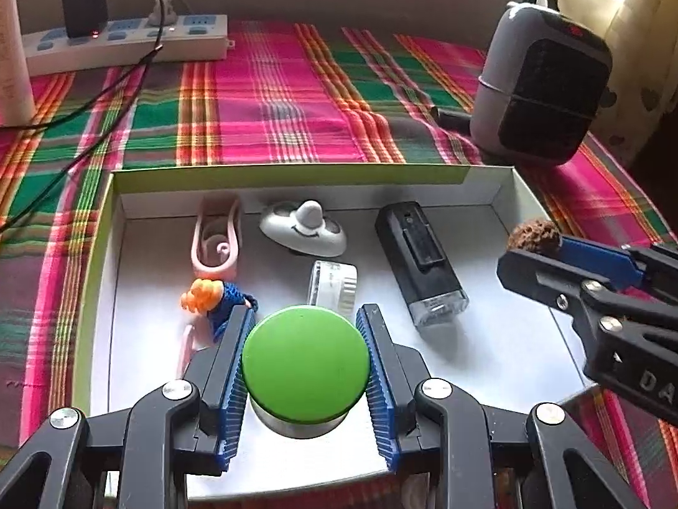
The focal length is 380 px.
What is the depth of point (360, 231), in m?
0.212
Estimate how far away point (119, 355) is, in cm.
14.4
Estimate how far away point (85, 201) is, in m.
0.201
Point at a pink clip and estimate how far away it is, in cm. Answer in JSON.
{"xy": [216, 231], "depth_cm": 18.0}
